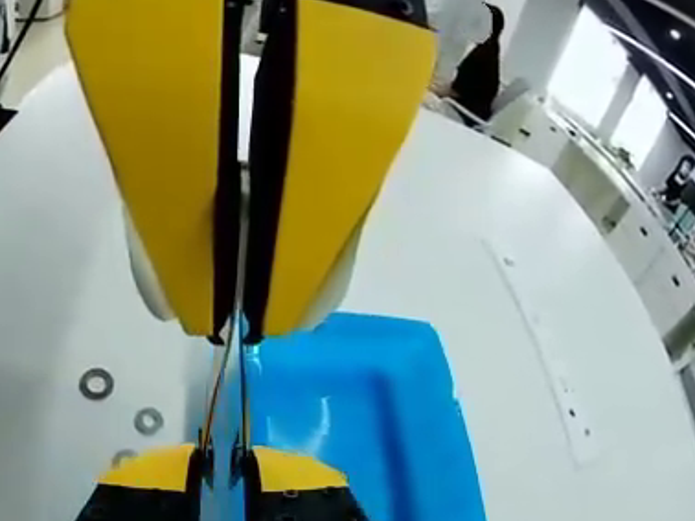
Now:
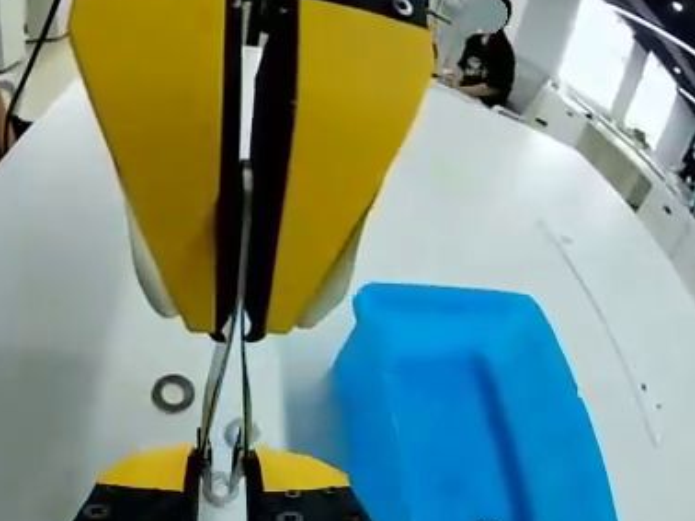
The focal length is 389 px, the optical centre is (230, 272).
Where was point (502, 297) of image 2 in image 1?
[403, 324]
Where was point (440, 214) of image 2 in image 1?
[375, 236]
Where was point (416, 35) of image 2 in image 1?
on the gripper
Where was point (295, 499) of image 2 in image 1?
on the gripper
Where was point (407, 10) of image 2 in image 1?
on the gripper
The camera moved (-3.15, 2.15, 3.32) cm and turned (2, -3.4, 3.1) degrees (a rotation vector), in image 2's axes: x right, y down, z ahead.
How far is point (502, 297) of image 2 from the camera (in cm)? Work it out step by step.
Match in image 1: (403, 324)
Lens distortion: too large to triangulate
Depth ≈ 16.8 cm
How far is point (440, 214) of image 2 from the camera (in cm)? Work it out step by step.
Match in image 1: (375, 236)
Lens distortion: too large to triangulate
Depth ≈ 31.1 cm
